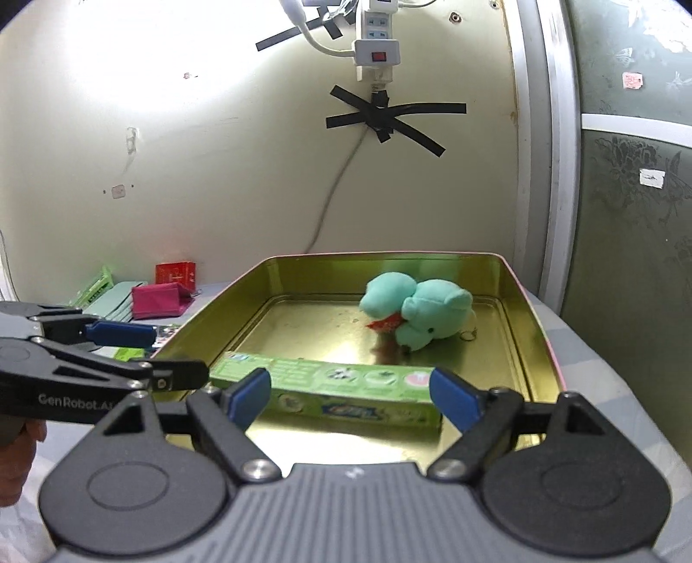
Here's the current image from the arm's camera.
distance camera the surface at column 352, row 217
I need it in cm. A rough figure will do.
approx. 53 cm
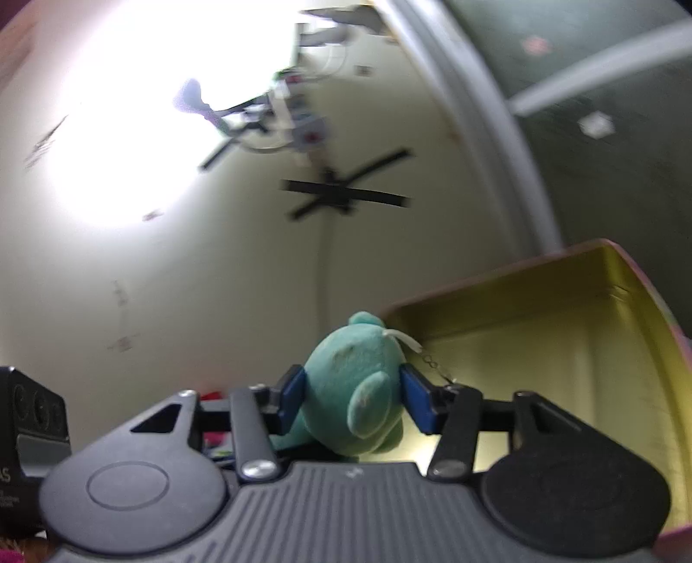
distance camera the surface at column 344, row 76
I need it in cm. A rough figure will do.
approx. 49 cm
